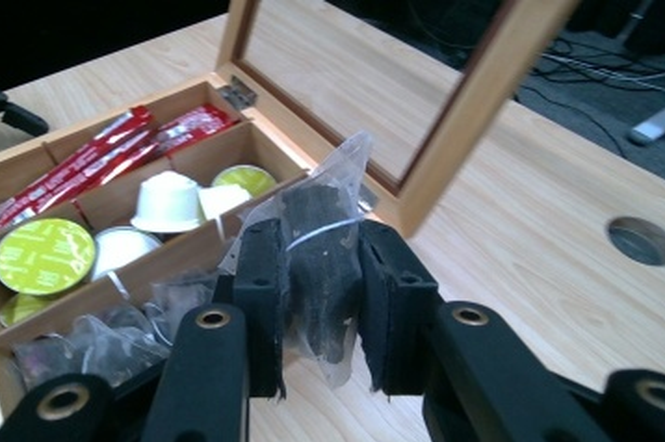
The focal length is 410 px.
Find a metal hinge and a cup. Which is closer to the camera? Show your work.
Metal hinge: pixel (236, 93), depth: about 32.9 cm
Cup: pixel (168, 203), depth: about 26.3 cm
Compare the depths: 26.3 < 32.9
Closer: cup
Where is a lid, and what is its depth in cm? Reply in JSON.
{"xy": [45, 251], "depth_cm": 24.0}
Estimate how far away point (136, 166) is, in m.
0.287
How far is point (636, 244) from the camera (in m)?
0.329
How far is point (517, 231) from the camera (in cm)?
32.9
